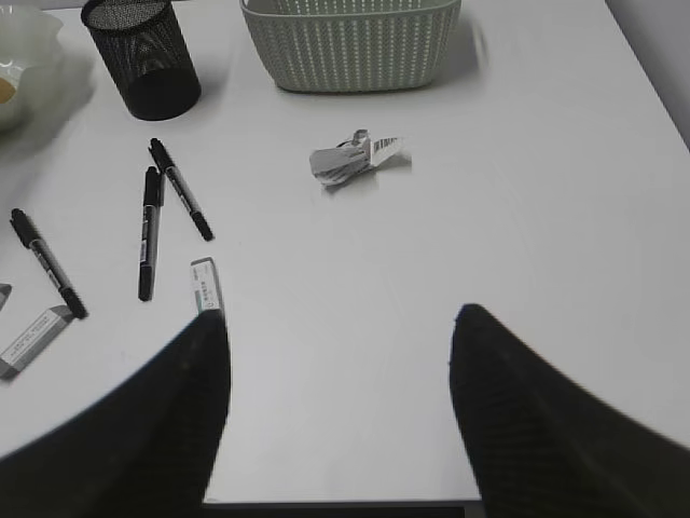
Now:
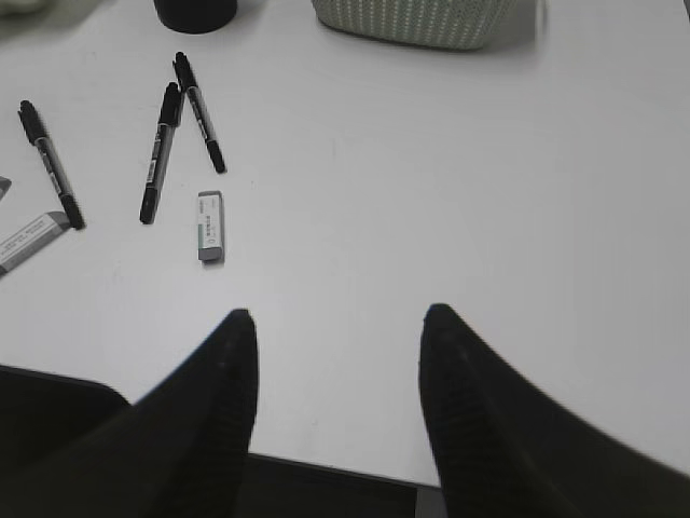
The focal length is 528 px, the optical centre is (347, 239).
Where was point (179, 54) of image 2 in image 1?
[153, 140]
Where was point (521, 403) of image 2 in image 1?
on the gripper
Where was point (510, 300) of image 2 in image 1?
[503, 306]
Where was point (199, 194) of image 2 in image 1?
[192, 263]
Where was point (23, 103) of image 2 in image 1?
[14, 211]
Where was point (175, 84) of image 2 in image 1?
[153, 168]
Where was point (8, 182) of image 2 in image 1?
[9, 288]
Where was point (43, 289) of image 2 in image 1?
[55, 382]
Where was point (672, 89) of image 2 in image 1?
[614, 85]
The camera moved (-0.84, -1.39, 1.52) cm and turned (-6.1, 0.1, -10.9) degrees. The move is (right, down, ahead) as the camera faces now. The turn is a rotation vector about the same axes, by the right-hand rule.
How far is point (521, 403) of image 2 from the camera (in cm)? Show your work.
Match in image 1: it moves with the camera, so can't triangulate
Estimated depth ≈ 8.0 cm
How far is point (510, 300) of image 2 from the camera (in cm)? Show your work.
Match in image 1: (503, 306)
Lens distortion: small
Corrected for the turn = (503, 306) rotated by (6.1, -0.1, 10.9) degrees = (490, 278)
Disparity in y = 278 - 300 = -22 px
Pixels from centre = 278 - 239 = 39 px
Depth = (focal length × move down - pixels from centre × move ahead) / disparity = (528 × (-1.39) - 39 × 1.52) / (-22) = (-733.92 - 59.28) / (-22) = -793.2 / (-22) = 36.1 cm
